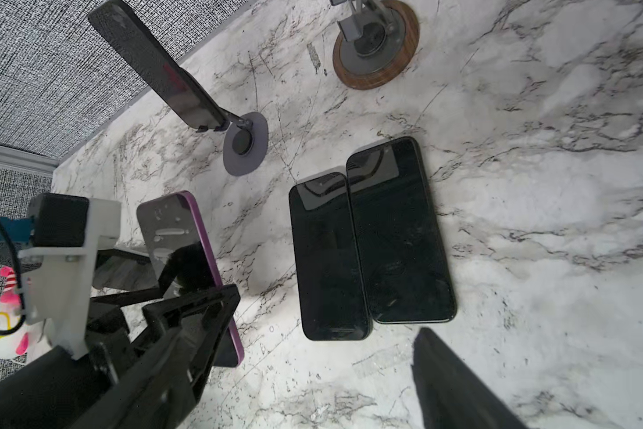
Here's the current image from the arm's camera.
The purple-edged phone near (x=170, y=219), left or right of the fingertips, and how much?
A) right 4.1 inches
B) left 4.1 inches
B
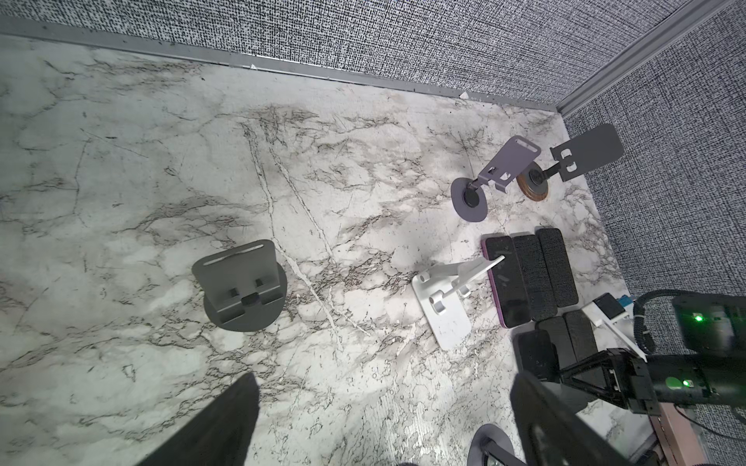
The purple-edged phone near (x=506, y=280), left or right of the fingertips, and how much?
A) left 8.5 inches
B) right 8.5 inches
B
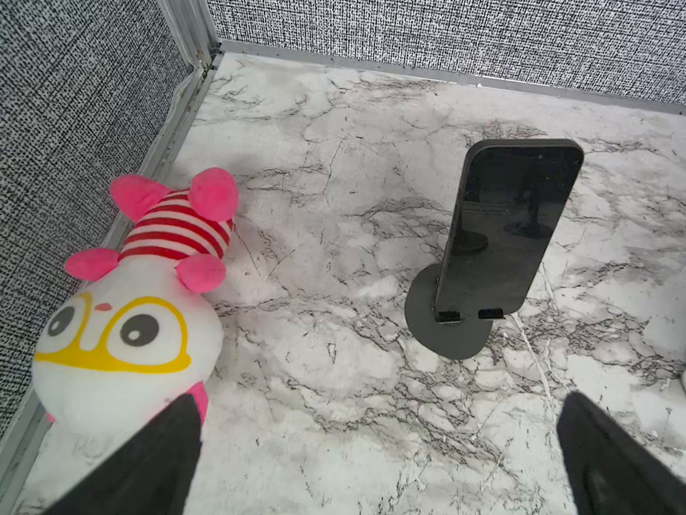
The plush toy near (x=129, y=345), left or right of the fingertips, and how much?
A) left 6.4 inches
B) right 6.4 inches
A
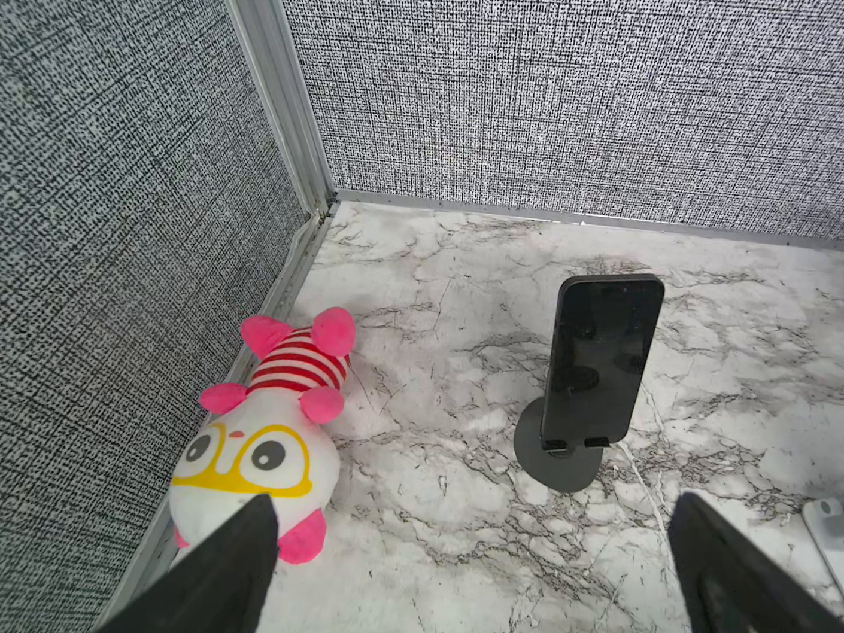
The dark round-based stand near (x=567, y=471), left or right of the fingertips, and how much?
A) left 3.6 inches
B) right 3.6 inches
B
